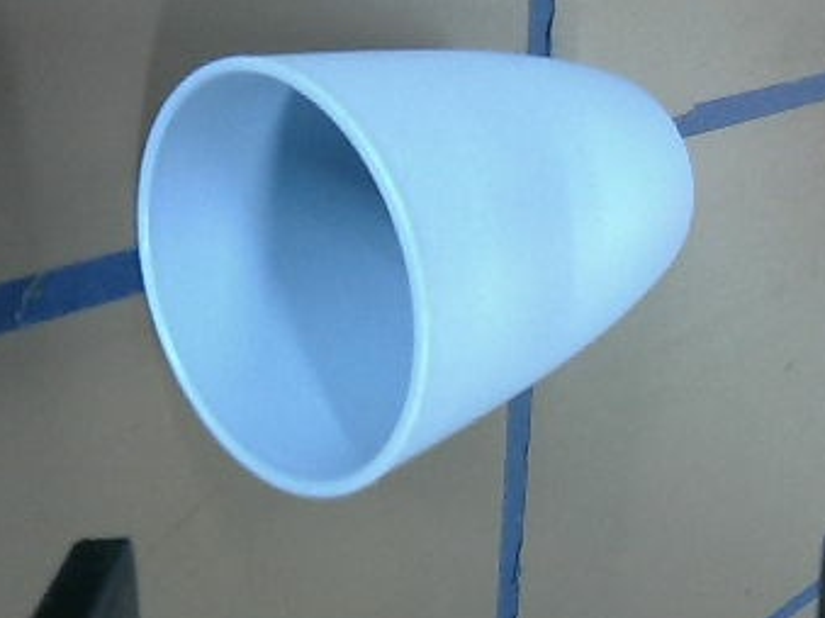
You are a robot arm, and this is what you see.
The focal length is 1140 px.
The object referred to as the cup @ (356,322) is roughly 0.107 m long.
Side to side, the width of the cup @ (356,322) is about 0.073 m.
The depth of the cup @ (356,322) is 0.245 m.
